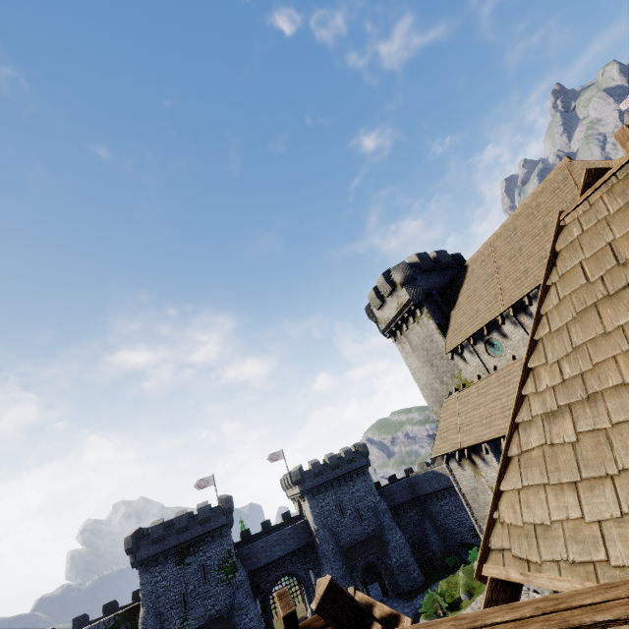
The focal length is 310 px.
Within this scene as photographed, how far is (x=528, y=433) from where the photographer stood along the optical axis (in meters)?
3.48

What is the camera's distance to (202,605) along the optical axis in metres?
33.8

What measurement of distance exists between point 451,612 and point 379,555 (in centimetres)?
1546

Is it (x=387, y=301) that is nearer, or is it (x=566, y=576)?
(x=566, y=576)

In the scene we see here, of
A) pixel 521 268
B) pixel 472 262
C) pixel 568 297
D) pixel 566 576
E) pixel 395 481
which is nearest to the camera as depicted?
pixel 566 576

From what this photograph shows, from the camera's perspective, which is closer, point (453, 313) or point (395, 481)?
point (453, 313)

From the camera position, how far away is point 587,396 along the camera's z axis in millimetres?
2984

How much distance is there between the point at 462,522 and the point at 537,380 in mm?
49685

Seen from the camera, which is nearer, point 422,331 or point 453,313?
point 453,313

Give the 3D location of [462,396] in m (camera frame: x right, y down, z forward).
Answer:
(9.96, 5.53, 21.19)

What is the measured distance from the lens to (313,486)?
4203cm

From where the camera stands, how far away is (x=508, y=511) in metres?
3.41

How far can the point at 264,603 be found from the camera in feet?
123

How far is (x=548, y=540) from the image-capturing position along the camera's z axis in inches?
114

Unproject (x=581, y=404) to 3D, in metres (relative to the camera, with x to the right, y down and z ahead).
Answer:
(2.56, 0.86, 3.02)

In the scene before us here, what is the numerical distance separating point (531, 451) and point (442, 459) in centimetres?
2151

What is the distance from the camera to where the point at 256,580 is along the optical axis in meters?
38.5

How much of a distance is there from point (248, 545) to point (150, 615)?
1141 centimetres

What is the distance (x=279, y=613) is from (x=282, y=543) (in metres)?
46.1

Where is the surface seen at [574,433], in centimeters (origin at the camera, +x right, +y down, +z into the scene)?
(247, 113, 298)

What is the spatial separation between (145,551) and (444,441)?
35.2 m

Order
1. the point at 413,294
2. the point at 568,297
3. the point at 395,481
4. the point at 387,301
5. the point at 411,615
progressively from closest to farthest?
1. the point at 568,297
2. the point at 413,294
3. the point at 387,301
4. the point at 411,615
5. the point at 395,481

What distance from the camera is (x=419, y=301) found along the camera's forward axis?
25531 millimetres
